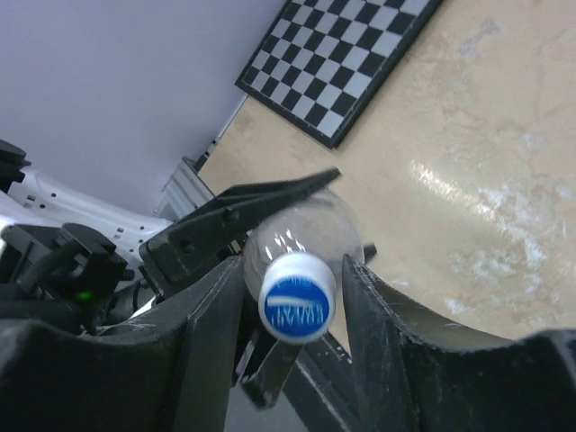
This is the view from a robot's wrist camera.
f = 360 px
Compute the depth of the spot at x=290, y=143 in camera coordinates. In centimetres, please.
Approx. 62.1 centimetres

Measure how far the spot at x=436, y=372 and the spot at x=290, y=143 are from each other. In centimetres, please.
Approx. 59.1 centimetres

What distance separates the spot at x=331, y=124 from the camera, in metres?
Approx. 0.552 metres

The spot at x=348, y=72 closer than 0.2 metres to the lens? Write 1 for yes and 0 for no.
0

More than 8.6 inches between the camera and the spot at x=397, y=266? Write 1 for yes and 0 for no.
1

